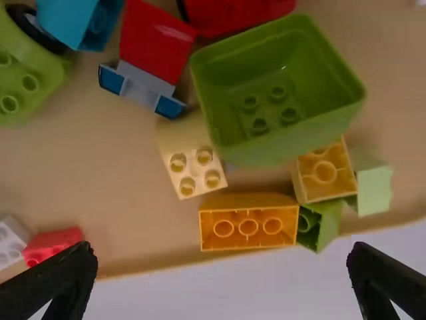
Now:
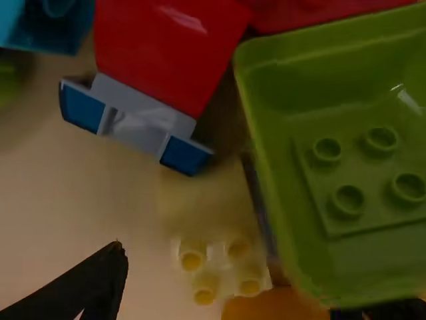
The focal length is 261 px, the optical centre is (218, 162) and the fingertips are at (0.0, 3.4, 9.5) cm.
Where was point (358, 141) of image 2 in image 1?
[266, 95]
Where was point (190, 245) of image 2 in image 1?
[176, 158]
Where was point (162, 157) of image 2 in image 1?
[156, 108]
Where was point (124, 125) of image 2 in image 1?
[135, 89]
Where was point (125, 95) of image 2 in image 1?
[135, 72]
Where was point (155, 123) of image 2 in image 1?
[152, 88]
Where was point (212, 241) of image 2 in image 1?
[189, 155]
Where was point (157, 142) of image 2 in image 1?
[153, 99]
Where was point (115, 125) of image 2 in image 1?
[129, 89]
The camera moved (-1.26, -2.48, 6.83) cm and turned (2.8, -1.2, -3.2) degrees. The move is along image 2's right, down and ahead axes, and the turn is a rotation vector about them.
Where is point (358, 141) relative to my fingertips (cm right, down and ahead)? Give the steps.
In image 1: (266, 95)
Lens distortion: small
With the camera's turn undone = (266, 95) rotated by (-2.8, 1.2, 3.2) degrees = (274, 111)
Shift in x = 274 - 358 = -84 px
Pixels from centre = 274 - 218 = 56 px
Depth = (focal length * move right - pixels from centre * move ahead) / shift = (261 * (-1.26) - 56 * 6.83) / (-84) = (-328.86 - 382.48) / (-84) = -711.34 / (-84) = 8.5 cm
Right of the camera = (x - centre x) * depth / focal length = (358 - 218) * 8.5 / 261 = 4.6 cm
Down from the camera = (y - centre y) * depth / focal length = (141 - 162) * 8.5 / 261 = -0.7 cm
Offset = (right, down, depth) - fingertips = (4.6, -0.7, 8.5) - (0.0, 3.4, 9.5) = (4.6, -4.1, -1.0) cm
Between the fingers? no
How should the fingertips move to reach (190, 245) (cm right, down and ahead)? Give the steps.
In image 1: (176, 158)
Lens distortion: small
With the camera's turn undone = (176, 158) rotated by (-2.8, 1.2, 3.2) degrees = (182, 169)
Shift in y = 169 - 245 = -76 px
Pixels from centre = 169 - 162 = 7 px
Depth = (focal length * move down - pixels from centre * move ahead) / shift = (261 * (-2.48) - 7 * 6.83) / (-76) = (-647.28 - 47.81) / (-76) = -695.09 / (-76) = 9.1 cm
Right of the camera = (x - centre x) * depth / focal length = (190 - 218) * 9.1 / 261 = -1.0 cm
Down from the camera = (y - centre y) * depth / focal length = (245 - 162) * 9.1 / 261 = 2.9 cm
Offset = (right, down, depth) - fingertips = (-1.0, 2.9, 9.1) - (0.0, 3.4, 9.5) = (-1.0, -0.5, -0.4) cm
Between the fingers? yes
